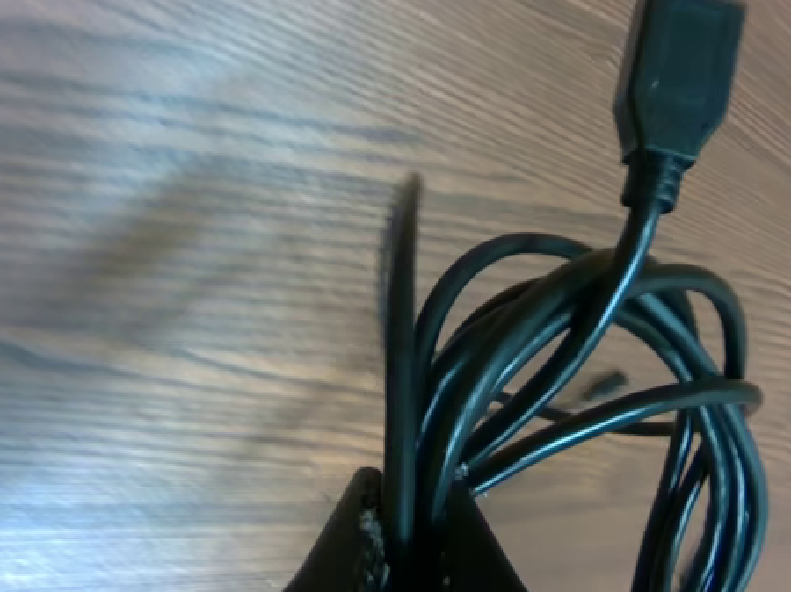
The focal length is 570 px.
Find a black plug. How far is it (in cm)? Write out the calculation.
Position in the image: (679, 58)
Edges: (619, 84), (727, 103)
Apparent size = sqrt((727 - 619)**2 + (103 - 84)**2) = 110 px
Physical size ~ 1.9 cm
Distance from the camera = focal length * physical size / apparent size = 570 * 1.9 / 110 = 9.8 cm
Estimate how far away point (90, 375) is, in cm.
22.8
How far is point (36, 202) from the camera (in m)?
0.207
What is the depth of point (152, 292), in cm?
23.3
